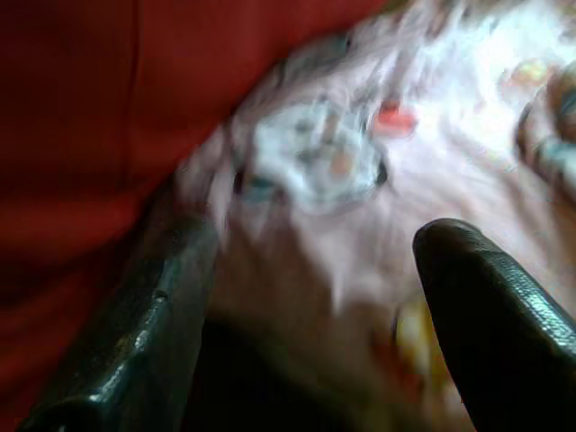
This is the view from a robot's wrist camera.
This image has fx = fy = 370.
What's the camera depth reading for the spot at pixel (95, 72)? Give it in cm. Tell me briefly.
The spot at pixel (95, 72) sits 23.2 centimeters from the camera.
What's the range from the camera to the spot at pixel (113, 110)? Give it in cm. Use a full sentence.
In camera coordinates, the spot at pixel (113, 110) has a depth of 27.2 centimeters.
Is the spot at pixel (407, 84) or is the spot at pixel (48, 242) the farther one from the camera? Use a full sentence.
In this photo, of the spot at pixel (407, 84) and the spot at pixel (48, 242), the more distant one is the spot at pixel (407, 84).
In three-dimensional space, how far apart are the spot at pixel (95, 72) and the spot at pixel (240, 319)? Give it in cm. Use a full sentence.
Going straight from the spot at pixel (95, 72) to the spot at pixel (240, 319) covers 23.0 centimeters.
